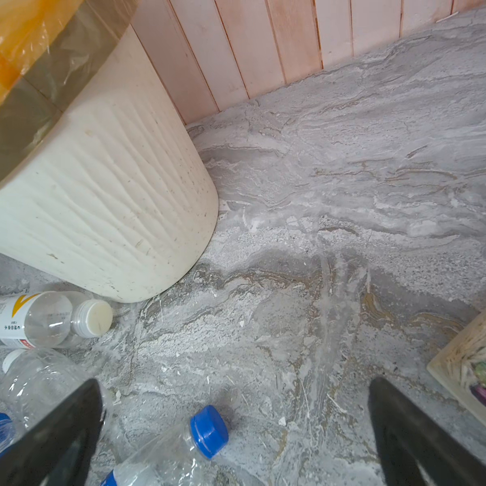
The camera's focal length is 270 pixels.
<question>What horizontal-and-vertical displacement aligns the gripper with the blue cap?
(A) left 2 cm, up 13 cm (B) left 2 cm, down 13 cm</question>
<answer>B</answer>
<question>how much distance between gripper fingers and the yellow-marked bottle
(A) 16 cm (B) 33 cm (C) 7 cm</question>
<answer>B</answer>
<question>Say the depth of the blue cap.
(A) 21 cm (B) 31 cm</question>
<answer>A</answer>
